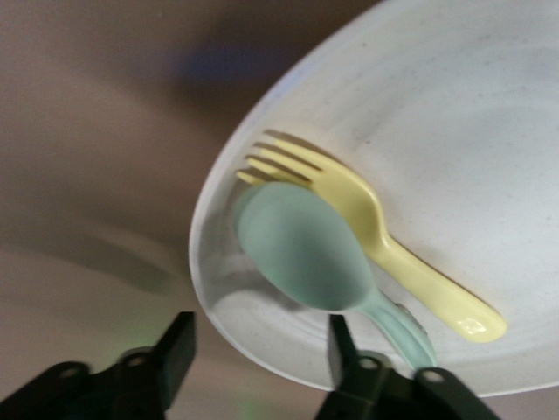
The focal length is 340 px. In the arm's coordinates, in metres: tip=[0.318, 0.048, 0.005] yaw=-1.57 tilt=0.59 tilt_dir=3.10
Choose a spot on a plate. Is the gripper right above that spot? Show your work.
Plate: at (431, 95)
Going straight down, the gripper lands at: (261, 341)
Gap right in the image ≈ 0.055 m
Gap up in the image ≈ 0.117 m
Image right, in the arm's axes = (cos(yaw), sin(yaw)) = (cos(-1.57), sin(-1.57)) = (0.001, -1.000)
Image up, in the arm's axes = (-sin(yaw), cos(yaw)) = (1.000, 0.001)
Move = gap right × image right + gap up × image up = 0.055 × (0.001, -1.000) + 0.117 × (1.000, 0.001) = (0.117, -0.055) m
Goal = tip + move = (0.318, 0.048) + (0.117, -0.055) = (0.435, -0.007) m
Distance to move = √(0.117² + (-0.055)²) = 0.129 m
Lined up (within 0.02 m)? 0.129 ≥ 0.02, so no
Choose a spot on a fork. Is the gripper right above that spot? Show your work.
Fork: at (293, 161)
Going straight down, the gripper lands at: (261, 341)
Gap right in the image ≈ 0.015 m
Gap up in the image ≈ 0.098 m
Image right, in the arm's axes = (cos(yaw), sin(yaw)) = (cos(-1.57), sin(-1.57)) = (0.001, -1.000)
Image up, in the arm's axes = (-sin(yaw), cos(yaw)) = (1.000, 0.001)
Move = gap right × image right + gap up × image up = 0.015 × (0.001, -1.000) + 0.098 × (1.000, 0.001) = (0.098, -0.015) m
Goal = tip + move = (0.318, 0.048) + (0.098, -0.015) = (0.416, 0.033) m
Distance to move = √(0.098² + (-0.015)²) = 0.099 m
Lined up (within 0.02 m)? 0.099 ≥ 0.02, so no
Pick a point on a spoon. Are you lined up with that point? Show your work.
Spoon: at (303, 247)
Going straight down, the gripper lands at: (261, 341)
Gap right in the image ≈ 0.019 m
Gap up in the image ≈ 0.072 m
Image right, in the arm's axes = (cos(yaw), sin(yaw)) = (cos(-1.57), sin(-1.57)) = (0.001, -1.000)
Image up, in the arm's axes = (-sin(yaw), cos(yaw)) = (1.000, 0.001)
Move = gap right × image right + gap up × image up = 0.019 × (0.001, -1.000) + 0.072 × (1.000, 0.001) = (0.072, -0.019) m
Goal = tip + move = (0.318, 0.048) + (0.072, -0.019) = (0.390, 0.029) m
Distance to move = √(0.072² + (-0.019)²) = 0.074 m
Lined up (within 0.02 m)? 0.074 ≥ 0.02, so no
